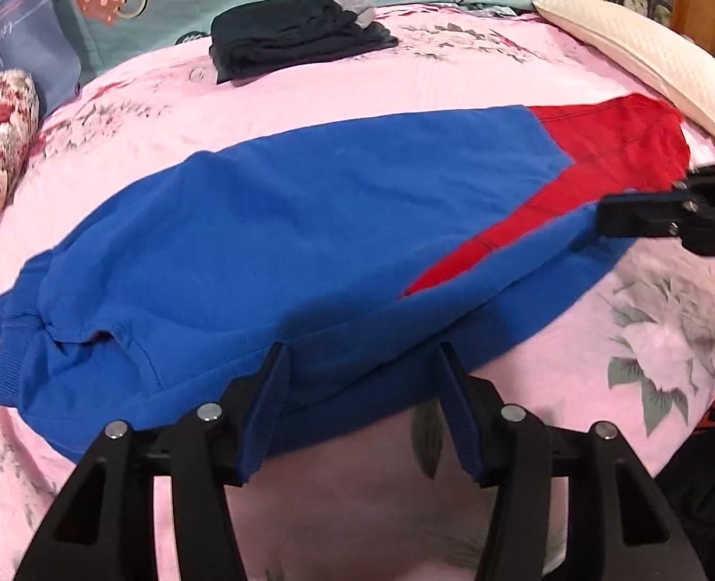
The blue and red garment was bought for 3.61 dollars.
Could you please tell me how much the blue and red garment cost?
3.61 dollars

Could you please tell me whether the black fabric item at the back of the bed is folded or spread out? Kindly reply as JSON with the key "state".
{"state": "folded"}

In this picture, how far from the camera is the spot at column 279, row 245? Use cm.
15.5

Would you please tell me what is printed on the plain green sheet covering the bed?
The sheet is pink, with a floral print.

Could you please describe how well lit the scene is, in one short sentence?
The scene is lit well enough to see the fabrics and their colours clearly.

